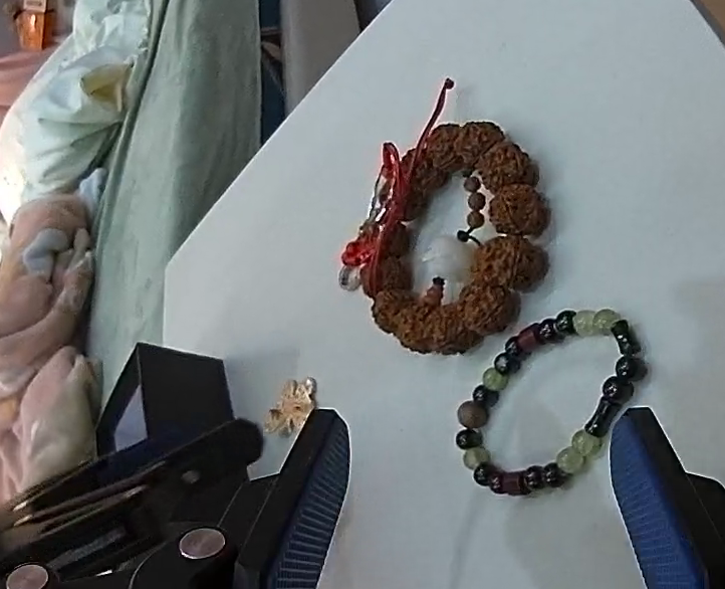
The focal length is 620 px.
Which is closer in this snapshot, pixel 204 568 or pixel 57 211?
pixel 204 568

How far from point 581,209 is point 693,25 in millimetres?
72

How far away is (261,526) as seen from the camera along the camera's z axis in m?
0.084

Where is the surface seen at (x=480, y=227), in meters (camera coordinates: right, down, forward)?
(0.043, -0.024, 0.222)

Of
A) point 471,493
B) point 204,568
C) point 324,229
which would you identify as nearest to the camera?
point 204,568

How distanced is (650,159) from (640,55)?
3.9 cm

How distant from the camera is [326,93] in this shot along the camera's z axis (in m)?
0.356

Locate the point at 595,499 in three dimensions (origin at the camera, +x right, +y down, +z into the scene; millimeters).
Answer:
(66, 61, 165)

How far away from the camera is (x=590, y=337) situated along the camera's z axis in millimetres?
179

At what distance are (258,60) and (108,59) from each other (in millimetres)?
280

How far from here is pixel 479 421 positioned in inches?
8.19

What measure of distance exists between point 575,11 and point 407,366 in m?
0.155

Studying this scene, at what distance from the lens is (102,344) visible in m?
0.673

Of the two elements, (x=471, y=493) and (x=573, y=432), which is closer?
(x=573, y=432)

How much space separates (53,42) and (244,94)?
4.674 ft

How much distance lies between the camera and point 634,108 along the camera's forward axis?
17.9cm

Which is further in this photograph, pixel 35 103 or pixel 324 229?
pixel 35 103

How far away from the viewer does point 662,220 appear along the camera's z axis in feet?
0.539

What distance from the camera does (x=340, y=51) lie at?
3.167ft

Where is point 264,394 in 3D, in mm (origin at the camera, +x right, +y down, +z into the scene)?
(-56, 56, 342)

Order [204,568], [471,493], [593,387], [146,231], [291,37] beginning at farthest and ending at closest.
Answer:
[291,37] > [146,231] > [471,493] > [593,387] > [204,568]

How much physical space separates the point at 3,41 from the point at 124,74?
5.361ft

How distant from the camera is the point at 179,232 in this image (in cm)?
58.3
